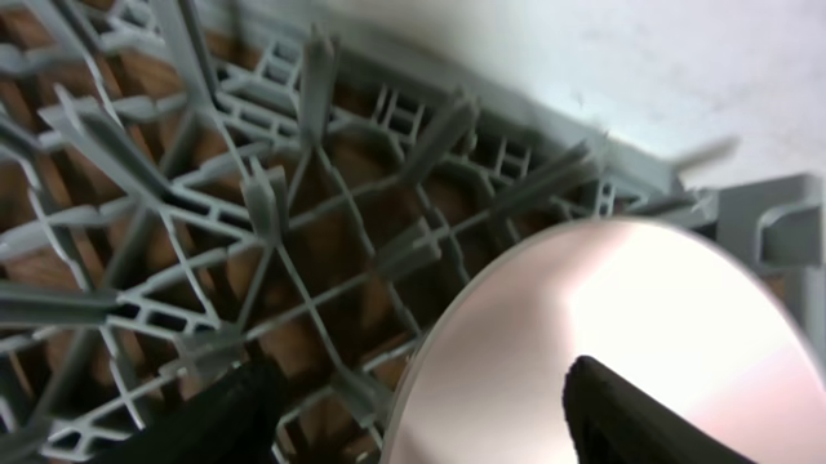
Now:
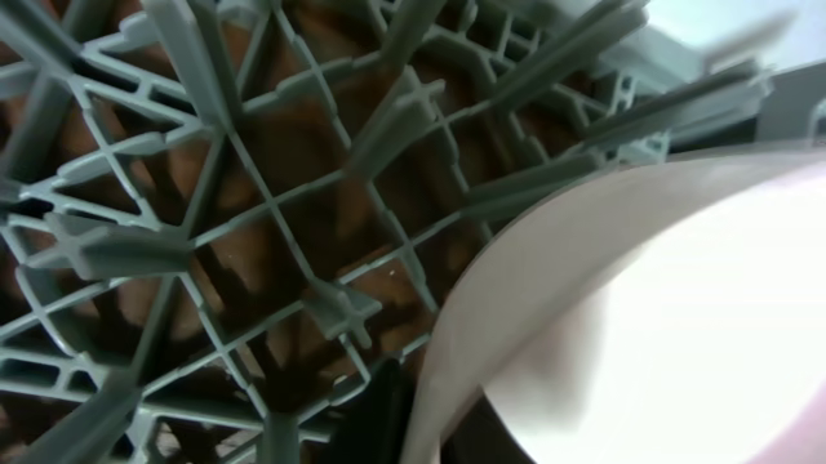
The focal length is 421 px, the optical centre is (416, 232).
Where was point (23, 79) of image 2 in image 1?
[127, 210]
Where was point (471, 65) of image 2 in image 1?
[474, 180]
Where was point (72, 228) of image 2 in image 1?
[190, 345]
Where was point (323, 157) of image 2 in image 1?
[349, 259]
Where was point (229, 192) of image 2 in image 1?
[272, 291]
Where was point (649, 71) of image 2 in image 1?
[626, 178]
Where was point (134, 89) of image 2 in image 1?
[206, 212]
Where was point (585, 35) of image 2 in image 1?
[559, 173]
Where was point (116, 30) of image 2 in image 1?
[197, 167]
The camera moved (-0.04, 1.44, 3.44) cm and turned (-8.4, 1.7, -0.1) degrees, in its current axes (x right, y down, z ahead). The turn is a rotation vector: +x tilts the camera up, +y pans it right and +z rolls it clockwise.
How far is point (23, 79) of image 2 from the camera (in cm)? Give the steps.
In image 1: (127, 210)
Lens distortion: small
Corrected for the turn = (127, 210) rotated by (8.4, -1.7, 0.1) degrees = (103, 145)
Shift in x = 103 − 23 = 80 px
Pixels from centre = 103 − 416 = -313 px
Depth = (focal length × move right − pixels from centre × move ahead) / shift = (421 × (-0.04) − (-313) × 3.44) / 80 = (-16.84 − (-1076.72)) / 80 = 1059.88 / 80 = 13.2 cm
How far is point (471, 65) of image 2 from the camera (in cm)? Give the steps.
In image 1: (474, 180)
Lens distortion: small
Corrected for the turn = (474, 180) rotated by (8.4, -1.7, 0.1) degrees = (463, 116)
Shift in y = 116 − 65 = 51 px
Pixels from centre = 116 − 232 = -116 px
Depth = (focal length × move down − pixels from centre × move ahead) / shift = (421 × 1.44 − (-116) × 3.44) / 51 = (606.24 − (-399.04)) / 51 = 1005.28 / 51 = 19.7 cm
